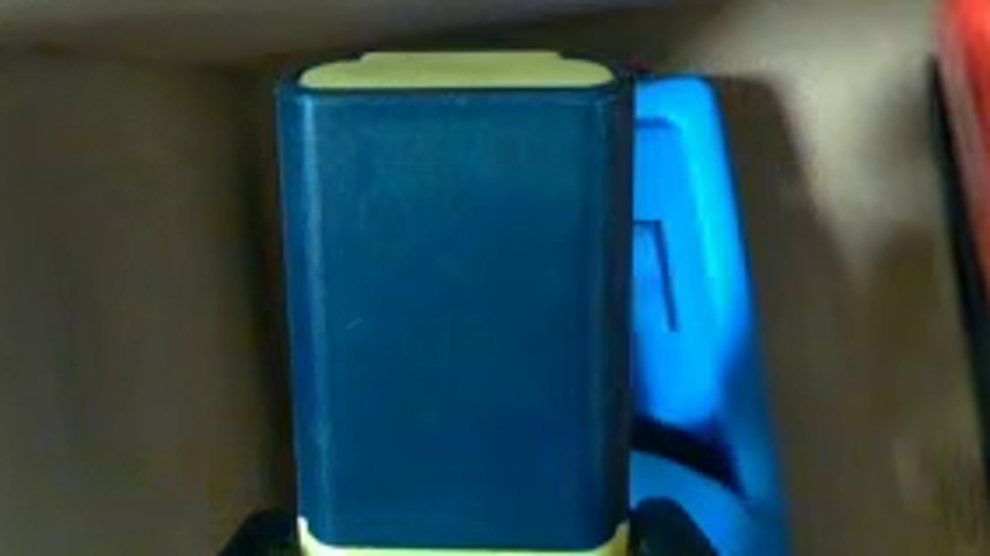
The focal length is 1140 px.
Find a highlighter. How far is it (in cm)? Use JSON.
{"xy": [453, 148], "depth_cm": 7.4}
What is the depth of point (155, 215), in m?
0.126
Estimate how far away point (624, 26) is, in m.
0.166
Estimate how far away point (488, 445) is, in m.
0.077
